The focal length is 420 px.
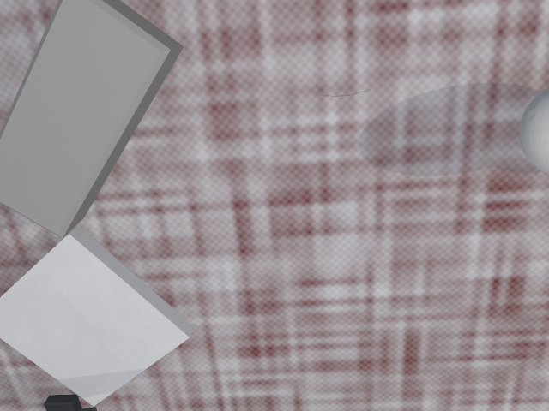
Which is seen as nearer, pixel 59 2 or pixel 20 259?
pixel 59 2

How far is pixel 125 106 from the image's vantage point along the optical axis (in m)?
0.109

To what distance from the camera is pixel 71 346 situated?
157mm

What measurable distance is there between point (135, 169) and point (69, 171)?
2.2cm

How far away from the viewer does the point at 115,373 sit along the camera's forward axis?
6.36 inches

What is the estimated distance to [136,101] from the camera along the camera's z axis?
0.109m

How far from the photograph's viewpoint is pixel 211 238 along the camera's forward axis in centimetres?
14.4

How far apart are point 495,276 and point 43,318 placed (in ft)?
0.529

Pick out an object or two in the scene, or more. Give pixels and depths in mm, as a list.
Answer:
- tile (88, 318): 151 mm
- block (79, 109): 110 mm

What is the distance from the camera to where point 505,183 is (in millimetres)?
132

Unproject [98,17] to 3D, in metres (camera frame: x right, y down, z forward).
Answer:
(-0.042, -0.045, 0.101)

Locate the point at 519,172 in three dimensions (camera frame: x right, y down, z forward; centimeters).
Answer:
(7.6, -1.0, 13.0)

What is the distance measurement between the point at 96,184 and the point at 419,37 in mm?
101

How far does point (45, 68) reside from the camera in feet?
0.348

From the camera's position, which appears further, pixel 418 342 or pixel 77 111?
pixel 418 342

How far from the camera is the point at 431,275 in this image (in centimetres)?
14.6

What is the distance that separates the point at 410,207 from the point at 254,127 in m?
0.057
